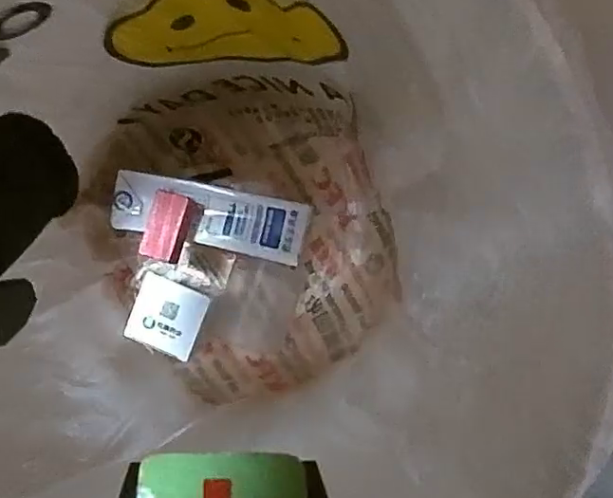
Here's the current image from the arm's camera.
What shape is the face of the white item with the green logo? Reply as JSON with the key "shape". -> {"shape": "square"}
What's the range from the camera to the small white box near (168, 319), in mm? Return JSON. -> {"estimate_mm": 337}
How much distance lies between the small red box near (168, 222) and the spot at (175, 404), point to point, in mm? Return JSON. -> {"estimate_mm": 108}
Check if the spot near (28, 176) is closer to camera than the small red box near (168, 222). Return JSON. -> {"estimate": true}
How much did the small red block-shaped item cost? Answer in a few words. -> Can't tell from the photo.
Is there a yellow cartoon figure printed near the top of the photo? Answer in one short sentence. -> Yes, a yellow cartoon figure is printed there.
